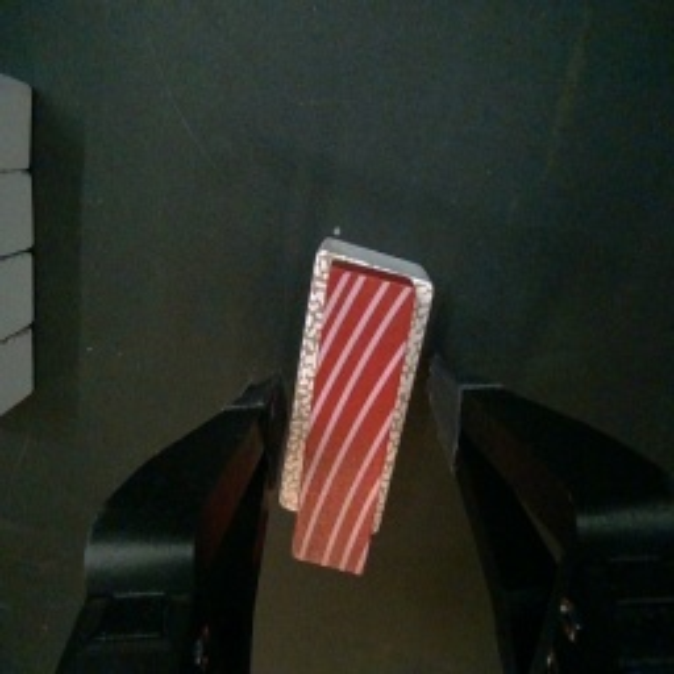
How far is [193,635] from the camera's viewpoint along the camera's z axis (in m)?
0.070

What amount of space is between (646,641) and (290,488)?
4.15 inches

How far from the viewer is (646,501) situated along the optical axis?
0.237ft

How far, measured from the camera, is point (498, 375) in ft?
0.502

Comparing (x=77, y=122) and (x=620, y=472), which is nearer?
(x=620, y=472)

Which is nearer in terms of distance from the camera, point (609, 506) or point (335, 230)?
point (609, 506)

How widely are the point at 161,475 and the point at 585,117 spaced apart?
0.145m

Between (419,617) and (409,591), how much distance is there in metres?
0.012

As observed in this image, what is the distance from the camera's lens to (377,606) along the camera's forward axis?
18.1cm

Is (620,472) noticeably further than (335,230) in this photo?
No

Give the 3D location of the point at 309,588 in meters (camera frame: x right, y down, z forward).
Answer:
(-0.013, 0.083, 0.182)

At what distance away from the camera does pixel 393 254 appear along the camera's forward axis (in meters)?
0.146

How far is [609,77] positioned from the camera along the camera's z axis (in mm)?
129

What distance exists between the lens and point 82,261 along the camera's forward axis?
0.157m

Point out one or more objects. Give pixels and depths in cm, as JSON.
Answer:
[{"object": "salmon sushi", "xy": [362, 396], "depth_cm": 13.5}]

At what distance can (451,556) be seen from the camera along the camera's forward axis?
0.564ft

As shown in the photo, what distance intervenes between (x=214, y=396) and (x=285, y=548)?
5.9cm

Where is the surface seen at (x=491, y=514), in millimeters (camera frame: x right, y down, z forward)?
(41, 36, 112)
